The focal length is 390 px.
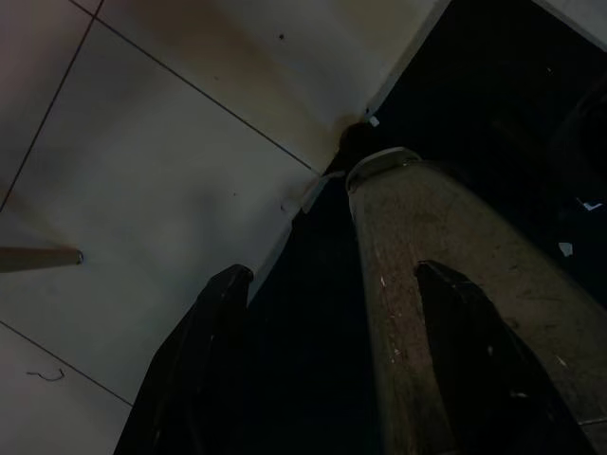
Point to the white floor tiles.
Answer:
(143, 161)

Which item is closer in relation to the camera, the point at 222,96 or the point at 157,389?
the point at 157,389

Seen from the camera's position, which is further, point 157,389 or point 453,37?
point 453,37

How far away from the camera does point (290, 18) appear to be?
2.041 ft

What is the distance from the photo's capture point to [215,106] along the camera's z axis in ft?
2.15

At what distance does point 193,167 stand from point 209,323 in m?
0.64

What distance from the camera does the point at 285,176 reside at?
2.194 feet

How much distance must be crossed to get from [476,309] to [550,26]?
690mm

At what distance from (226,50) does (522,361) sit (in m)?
0.67

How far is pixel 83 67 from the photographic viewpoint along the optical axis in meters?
0.66

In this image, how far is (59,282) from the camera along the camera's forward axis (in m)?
0.74

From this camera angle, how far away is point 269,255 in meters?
0.70

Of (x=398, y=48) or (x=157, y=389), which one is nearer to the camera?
(x=157, y=389)

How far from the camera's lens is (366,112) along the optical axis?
63.9 cm

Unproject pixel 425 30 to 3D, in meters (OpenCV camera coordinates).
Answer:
(0.187, -0.308, 0.606)

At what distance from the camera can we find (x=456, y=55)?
0.61m

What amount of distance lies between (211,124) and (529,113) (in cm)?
52.0

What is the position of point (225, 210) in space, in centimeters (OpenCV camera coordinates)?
(-14.4, -2.7, 68.8)
